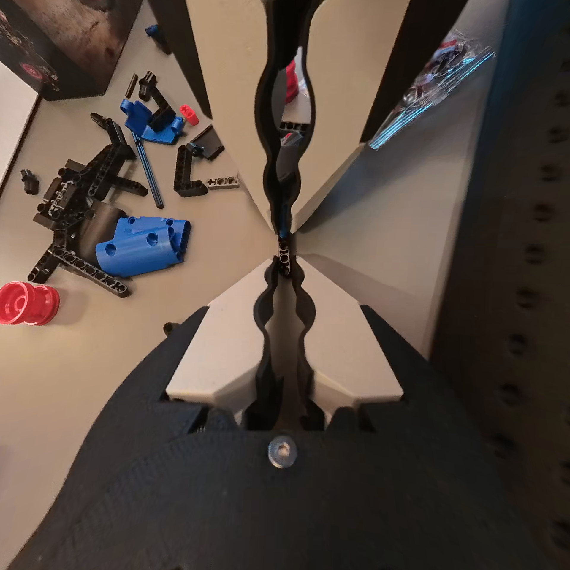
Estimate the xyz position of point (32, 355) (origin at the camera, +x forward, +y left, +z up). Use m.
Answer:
(0.177, 0.187, -0.053)

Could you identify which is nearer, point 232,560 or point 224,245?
point 232,560

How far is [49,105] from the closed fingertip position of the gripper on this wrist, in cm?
29.3

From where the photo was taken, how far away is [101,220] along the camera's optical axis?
6.94 inches

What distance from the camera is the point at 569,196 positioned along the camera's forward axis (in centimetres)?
11.4

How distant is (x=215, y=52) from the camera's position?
0.078m

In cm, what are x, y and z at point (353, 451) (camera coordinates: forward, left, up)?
(4.9, -1.4, -3.4)

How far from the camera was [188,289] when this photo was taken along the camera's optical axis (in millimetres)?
165

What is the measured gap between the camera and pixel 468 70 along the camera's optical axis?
0.152 meters

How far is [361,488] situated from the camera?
44 millimetres

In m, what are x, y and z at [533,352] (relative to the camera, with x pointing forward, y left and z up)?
(0.104, -0.108, -0.029)

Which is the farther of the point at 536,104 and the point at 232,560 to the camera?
the point at 536,104

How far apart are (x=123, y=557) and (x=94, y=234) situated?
0.645 ft

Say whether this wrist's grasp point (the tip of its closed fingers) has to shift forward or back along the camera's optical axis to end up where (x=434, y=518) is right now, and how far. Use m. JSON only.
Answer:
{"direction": "back", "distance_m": 0.111}

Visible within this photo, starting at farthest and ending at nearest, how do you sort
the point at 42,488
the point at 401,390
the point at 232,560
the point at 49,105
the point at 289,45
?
1. the point at 49,105
2. the point at 42,488
3. the point at 289,45
4. the point at 401,390
5. the point at 232,560

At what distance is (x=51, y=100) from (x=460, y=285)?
38.5 centimetres

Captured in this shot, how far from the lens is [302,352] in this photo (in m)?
0.076

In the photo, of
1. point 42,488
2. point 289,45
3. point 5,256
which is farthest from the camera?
point 5,256

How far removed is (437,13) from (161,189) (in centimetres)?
18.6

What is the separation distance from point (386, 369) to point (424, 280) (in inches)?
3.48

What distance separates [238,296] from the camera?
10.0 centimetres

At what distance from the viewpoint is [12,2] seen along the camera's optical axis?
16.0cm

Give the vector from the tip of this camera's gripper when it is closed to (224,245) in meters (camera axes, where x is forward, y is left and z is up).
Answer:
(0.015, 0.042, 0.012)

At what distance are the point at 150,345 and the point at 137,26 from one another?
12.02 inches

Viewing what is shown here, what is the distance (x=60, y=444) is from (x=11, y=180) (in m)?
0.237

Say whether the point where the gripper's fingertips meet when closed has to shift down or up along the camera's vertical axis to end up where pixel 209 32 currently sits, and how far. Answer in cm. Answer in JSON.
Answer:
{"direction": "up", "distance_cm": 6.3}

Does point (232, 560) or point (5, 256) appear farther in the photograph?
point (5, 256)
